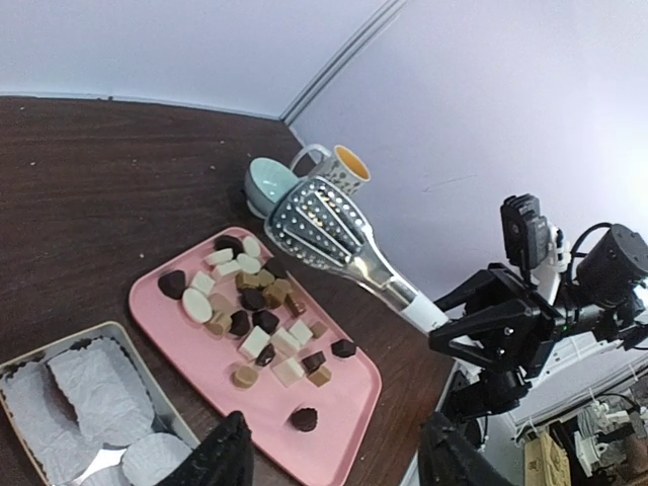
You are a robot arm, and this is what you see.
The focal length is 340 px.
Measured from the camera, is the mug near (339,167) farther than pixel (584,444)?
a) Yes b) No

b

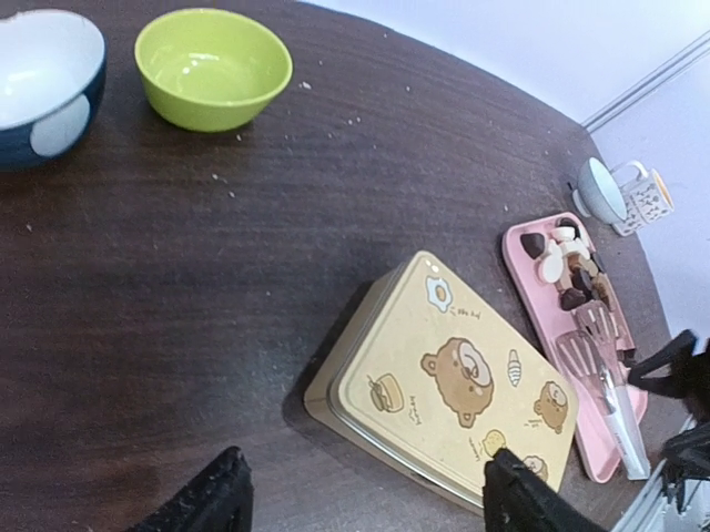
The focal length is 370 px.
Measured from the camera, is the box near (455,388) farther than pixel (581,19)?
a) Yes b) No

b

